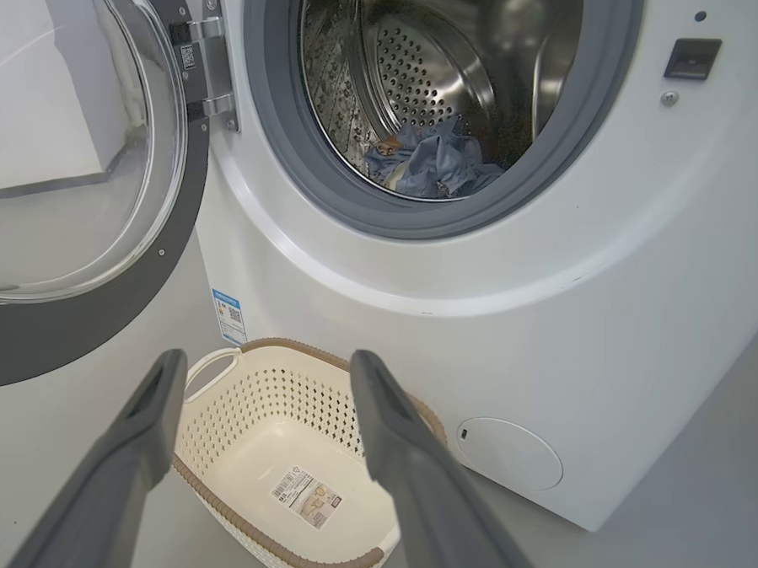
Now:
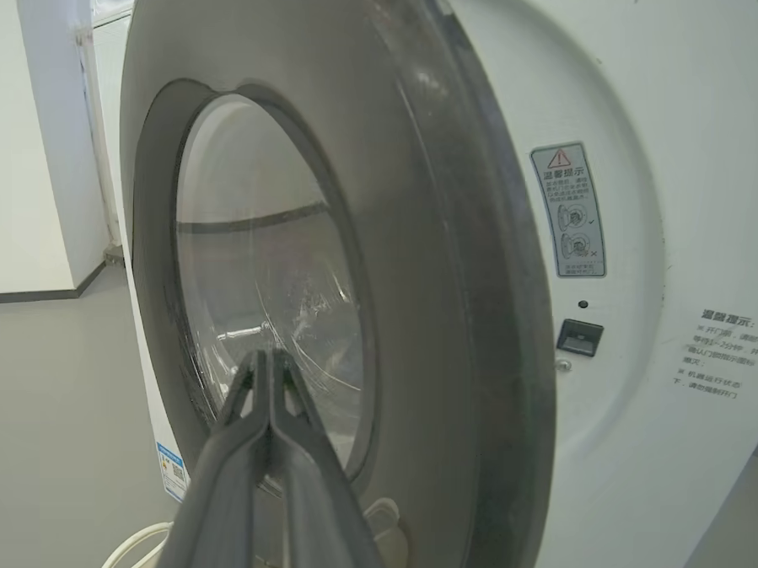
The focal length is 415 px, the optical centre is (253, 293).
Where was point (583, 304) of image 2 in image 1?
[700, 16]
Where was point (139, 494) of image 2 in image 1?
[199, 340]
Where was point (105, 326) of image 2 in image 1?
hidden
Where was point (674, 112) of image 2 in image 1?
out of view
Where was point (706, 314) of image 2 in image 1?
out of view
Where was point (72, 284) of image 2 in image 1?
[100, 168]
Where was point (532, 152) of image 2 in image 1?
out of view
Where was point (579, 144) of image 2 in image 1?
out of view
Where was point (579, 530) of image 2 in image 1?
[667, 280]
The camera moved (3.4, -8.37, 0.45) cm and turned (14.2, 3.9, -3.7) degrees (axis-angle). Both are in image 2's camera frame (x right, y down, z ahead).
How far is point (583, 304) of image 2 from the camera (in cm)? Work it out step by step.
Same point in image 1: (700, 16)
Lens distortion: too large to triangulate
Depth: about 24.5 cm
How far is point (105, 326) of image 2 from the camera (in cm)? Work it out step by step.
Same point in image 1: hidden, so can't triangulate
Depth: about 139.5 cm
